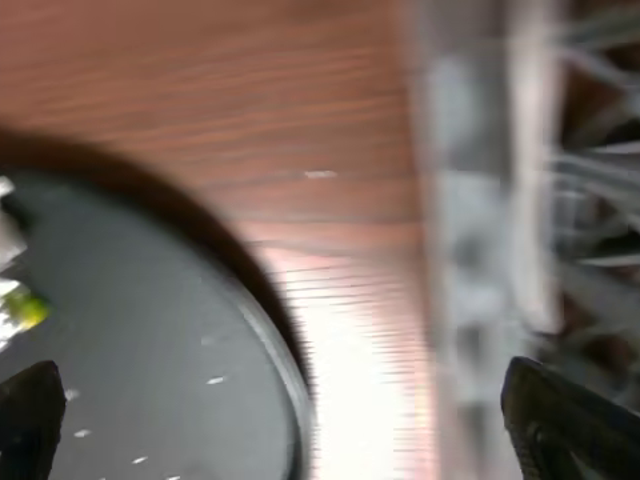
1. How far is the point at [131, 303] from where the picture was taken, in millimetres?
approximately 260 millimetres
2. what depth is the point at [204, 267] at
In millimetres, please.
approximately 240 millimetres
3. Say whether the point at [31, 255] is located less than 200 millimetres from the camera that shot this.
no
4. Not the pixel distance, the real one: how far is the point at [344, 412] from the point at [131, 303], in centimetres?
approximately 15.3 centimetres
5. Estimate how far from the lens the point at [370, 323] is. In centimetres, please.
approximately 26.2 centimetres
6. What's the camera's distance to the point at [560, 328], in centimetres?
approximately 24.8 centimetres
